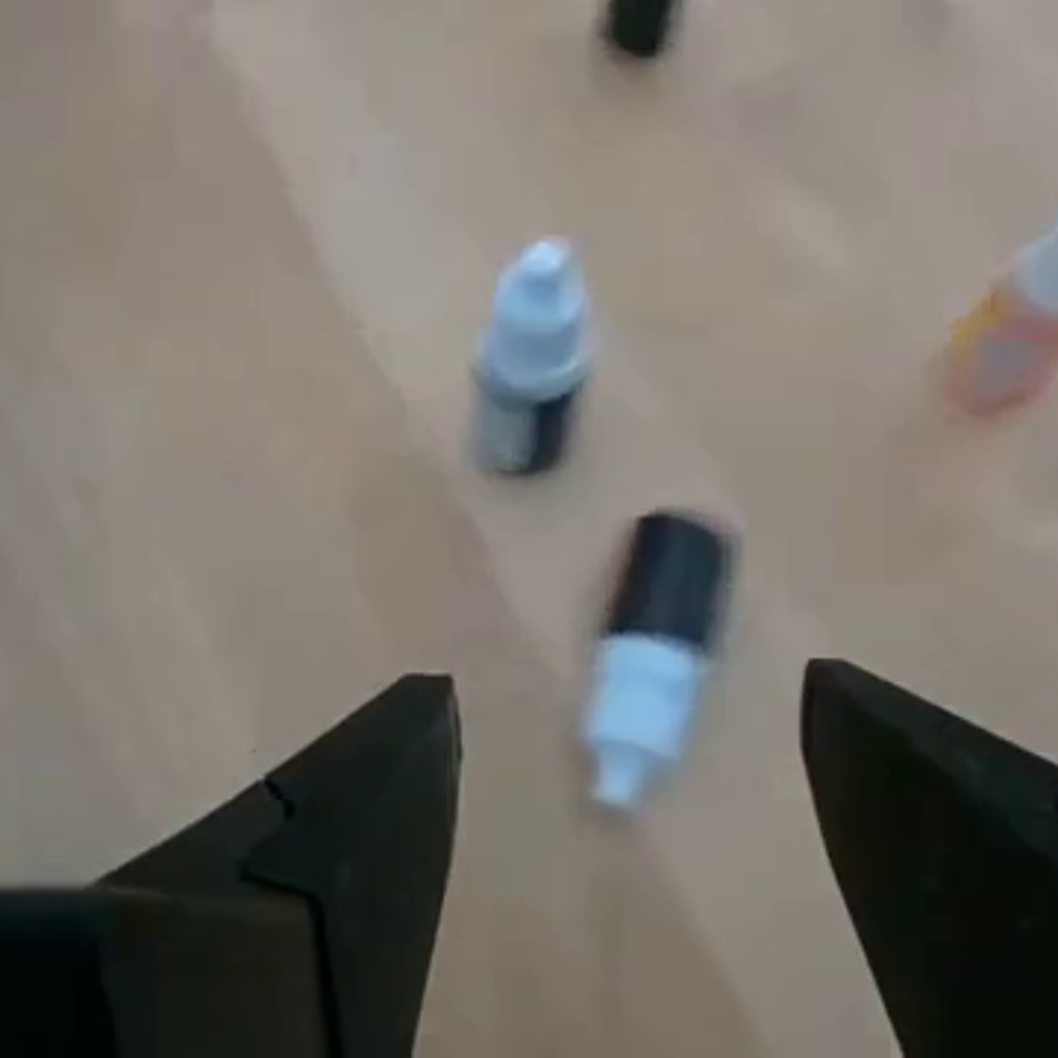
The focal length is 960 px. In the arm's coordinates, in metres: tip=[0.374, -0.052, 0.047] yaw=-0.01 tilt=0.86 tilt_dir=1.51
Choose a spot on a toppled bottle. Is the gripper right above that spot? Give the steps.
Toppled bottle: pixel (648, 653)
Where the gripper would land: (594, 788)
Offset right in the image ≈ 0.008 m
Offset up in the image ≈ 0.020 m
Image right, in the arm's axes = (cos(yaw), sin(yaw)) = (cos(-0.01), sin(-0.01)) = (1.000, -0.010)
Image up, in the arm's axes = (-sin(yaw), cos(yaw)) = (0.010, 1.000)
Move = offset right · image right + offset up · image up = 0.008 · (1.000, -0.010) + 0.020 · (0.010, 1.000) = (0.008, 0.020) m
Goal = tip + move = (0.374, -0.052) + (0.008, 0.020) = (0.382, -0.032) m
Length of the move = √(0.008² + 0.020²) = 0.022 m
Lined up (within 0.02 m)? 0.022 ≥ 0.02, so no
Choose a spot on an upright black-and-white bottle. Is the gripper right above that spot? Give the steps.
Upright black-and-white bottle: pixel (536, 360)
Where the gripper would land: (594, 788)
Offset right in the image ≈ -0.011 m
Offset up in the image ≈ 0.063 m
Image right, in the arm's axes = (cos(yaw), sin(yaw)) = (cos(-0.01), sin(-0.01)) = (1.000, -0.010)
Image up, in the arm's axes = (-sin(yaw), cos(yaw)) = (0.010, 1.000)
Move = offset right · image right + offset up · image up = -0.011 · (1.000, -0.010) + 0.063 · (0.010, 1.000) = (-0.010, 0.063) m
Goal = tip + move = (0.374, -0.052) + (-0.010, 0.063) = (0.364, 0.011) m
Length of the move = √((-0.010)² + 0.063²) = 0.064 m
Lined up (within 0.02 m)? 0.064 ≥ 0.02, so no
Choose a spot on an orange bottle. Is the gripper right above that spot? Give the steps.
Orange bottle: pixel (1035, 295)
Where the gripper would land: (594, 788)
Offset right in the image ≈ 0.081 m
Offset up in the image ≈ 0.087 m
Image right, in the arm's axes = (cos(yaw), sin(yaw)) = (cos(-0.01), sin(-0.01)) = (1.000, -0.010)
Image up, in the arm's axes = (-sin(yaw), cos(yaw)) = (0.010, 1.000)
Move = offset right · image right + offset up · image up = 0.081 · (1.000, -0.010) + 0.087 · (0.010, 1.000) = (0.082, 0.086) m
Goal = tip + move = (0.374, -0.052) + (0.082, 0.086) = (0.456, 0.034) m
Length of the move = √(0.082² + 0.086²) = 0.119 m
Lined up (within 0.02 m)? 0.119 ≥ 0.02, so no
